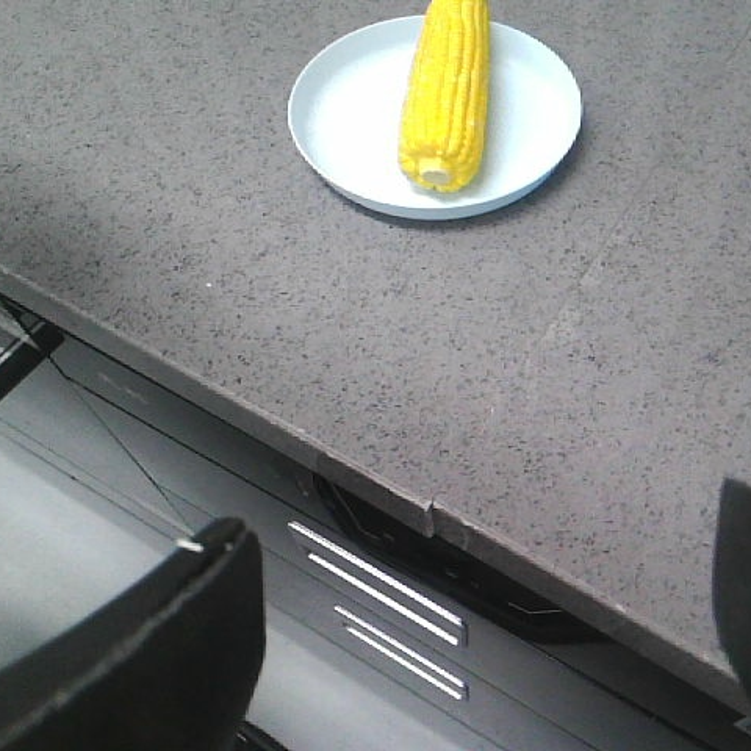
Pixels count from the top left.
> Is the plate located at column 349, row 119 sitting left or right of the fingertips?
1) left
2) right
1)
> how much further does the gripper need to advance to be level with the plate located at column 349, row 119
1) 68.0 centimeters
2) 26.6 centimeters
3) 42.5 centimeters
3)
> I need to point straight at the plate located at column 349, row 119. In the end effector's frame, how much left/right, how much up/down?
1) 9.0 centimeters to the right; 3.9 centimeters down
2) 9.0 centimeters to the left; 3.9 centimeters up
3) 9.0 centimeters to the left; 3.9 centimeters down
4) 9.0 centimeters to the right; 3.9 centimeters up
2)
